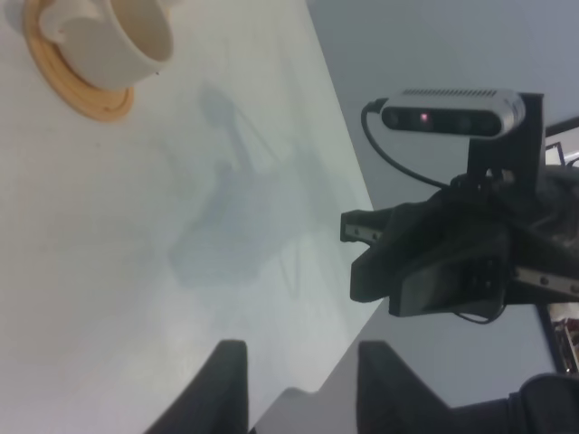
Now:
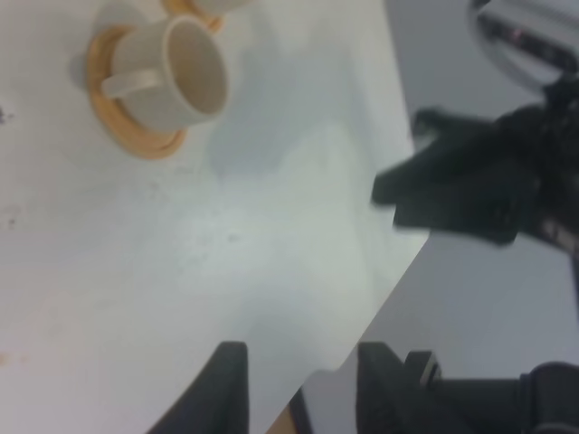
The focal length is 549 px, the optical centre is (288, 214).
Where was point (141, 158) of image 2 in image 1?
[86, 115]
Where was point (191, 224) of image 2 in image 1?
[145, 196]
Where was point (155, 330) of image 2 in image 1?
[106, 294]
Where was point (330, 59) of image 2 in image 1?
[283, 89]
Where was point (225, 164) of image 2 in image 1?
[180, 149]
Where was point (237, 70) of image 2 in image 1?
[188, 68]
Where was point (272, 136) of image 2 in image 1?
[230, 139]
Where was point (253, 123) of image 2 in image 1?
[208, 121]
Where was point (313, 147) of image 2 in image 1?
[273, 162]
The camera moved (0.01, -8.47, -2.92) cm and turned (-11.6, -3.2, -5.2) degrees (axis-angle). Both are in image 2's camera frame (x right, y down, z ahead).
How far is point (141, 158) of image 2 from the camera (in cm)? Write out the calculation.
Match in image 1: (86, 115)
Lens distortion: small
With the camera's turn undone = (86, 115) rotated by (11.6, 3.2, 5.2) degrees = (124, -20)
Parallax in y = -20 - 158 = -178 px
Pixels from centre = -20 - 214 = -234 px
Depth = (focal length * move down - pixels from centre * move ahead) / parallax = (549 * (-8.47) - (-234) * (-2.92)) / (-178) = (-4650.03 - 683.28) / (-178) = -5333.31 / (-178) = 30.0 cm
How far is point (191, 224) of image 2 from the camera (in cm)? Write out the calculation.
Match in image 1: (145, 196)
Lens distortion: small
With the camera's turn undone = (145, 196) rotated by (11.6, 3.2, 5.2) degrees = (181, 72)
Parallax in y = 72 - 224 = -152 px
Pixels from centre = 72 - 214 = -142 px
Depth = (focal length * move down - pixels from centre * move ahead) / parallax = (549 * (-8.47) - (-142) * (-2.92)) / (-152) = (-4650.03 - 414.64) / (-152) = -5064.67 / (-152) = 33.3 cm
